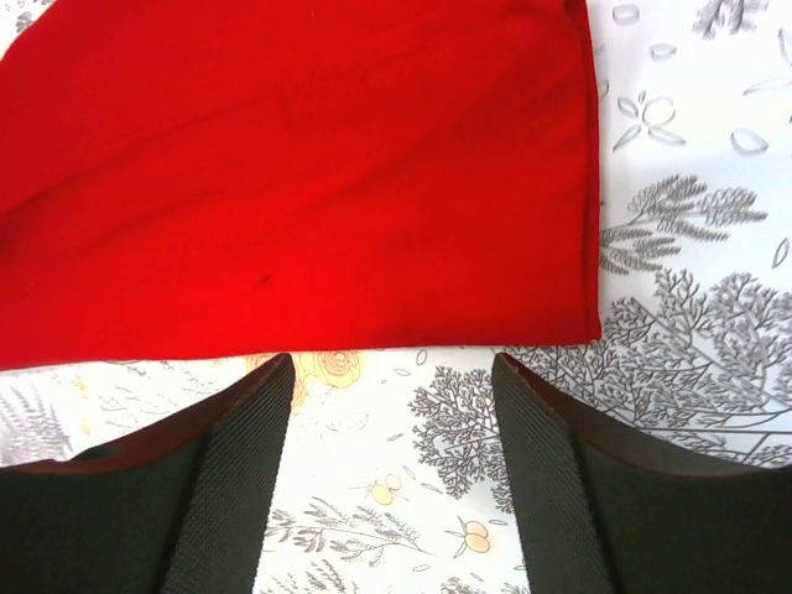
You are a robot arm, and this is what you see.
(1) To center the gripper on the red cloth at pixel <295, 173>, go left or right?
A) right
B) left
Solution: B
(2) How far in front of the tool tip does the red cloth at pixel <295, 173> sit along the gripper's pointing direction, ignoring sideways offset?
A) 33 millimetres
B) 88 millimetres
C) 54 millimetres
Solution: B
